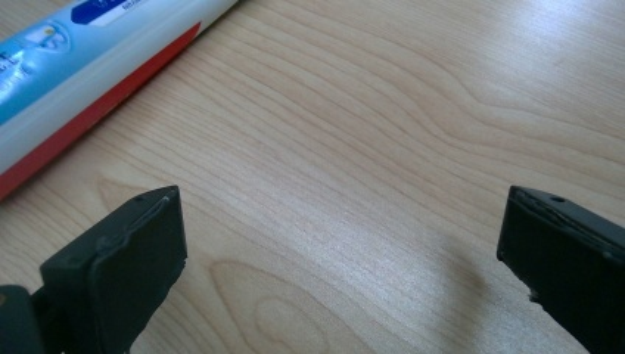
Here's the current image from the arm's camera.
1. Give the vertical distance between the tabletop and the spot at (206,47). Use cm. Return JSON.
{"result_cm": 0.0}
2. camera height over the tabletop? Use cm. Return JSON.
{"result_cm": 10.9}
